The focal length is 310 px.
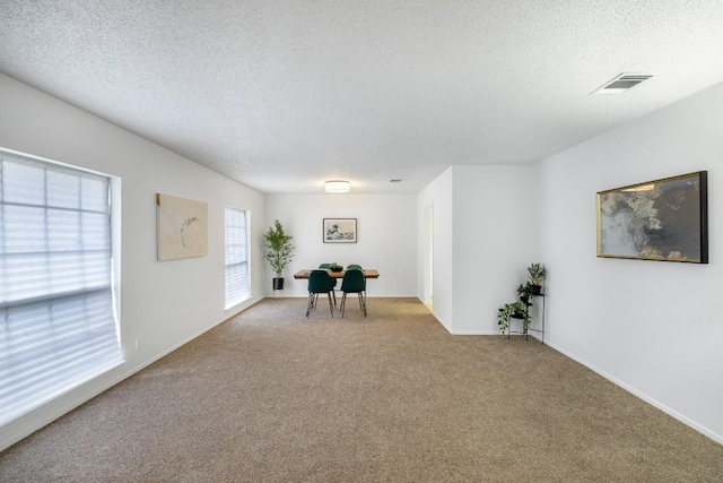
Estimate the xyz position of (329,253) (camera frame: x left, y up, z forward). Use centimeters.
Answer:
(80, -31, 768)

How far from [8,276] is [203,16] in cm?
231

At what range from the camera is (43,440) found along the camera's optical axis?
2.18 metres

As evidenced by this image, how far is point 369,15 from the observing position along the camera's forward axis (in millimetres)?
1541

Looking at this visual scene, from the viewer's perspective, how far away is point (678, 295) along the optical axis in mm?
2488

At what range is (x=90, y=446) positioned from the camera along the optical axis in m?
2.13

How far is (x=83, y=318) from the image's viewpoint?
2773mm

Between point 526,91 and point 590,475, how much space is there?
2.58 metres

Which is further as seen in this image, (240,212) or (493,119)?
(240,212)

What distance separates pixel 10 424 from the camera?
6.96 ft

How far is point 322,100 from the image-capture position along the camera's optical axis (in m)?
2.47

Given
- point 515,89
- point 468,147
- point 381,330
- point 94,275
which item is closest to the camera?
point 515,89

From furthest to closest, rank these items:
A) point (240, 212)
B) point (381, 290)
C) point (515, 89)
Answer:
point (381, 290)
point (240, 212)
point (515, 89)

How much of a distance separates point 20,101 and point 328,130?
7.53ft

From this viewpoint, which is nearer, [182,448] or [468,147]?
[182,448]

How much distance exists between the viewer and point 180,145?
3670mm

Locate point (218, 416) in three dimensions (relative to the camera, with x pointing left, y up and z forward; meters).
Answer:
(1.14, -1.40, 2.48)

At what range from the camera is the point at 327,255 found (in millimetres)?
7680

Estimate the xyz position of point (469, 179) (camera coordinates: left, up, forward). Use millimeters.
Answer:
(-1619, 933, 4656)

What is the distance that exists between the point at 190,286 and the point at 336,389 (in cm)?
269

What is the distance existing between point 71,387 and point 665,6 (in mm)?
4634

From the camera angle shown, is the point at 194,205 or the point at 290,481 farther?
the point at 194,205

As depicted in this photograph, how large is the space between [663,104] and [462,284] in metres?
2.90
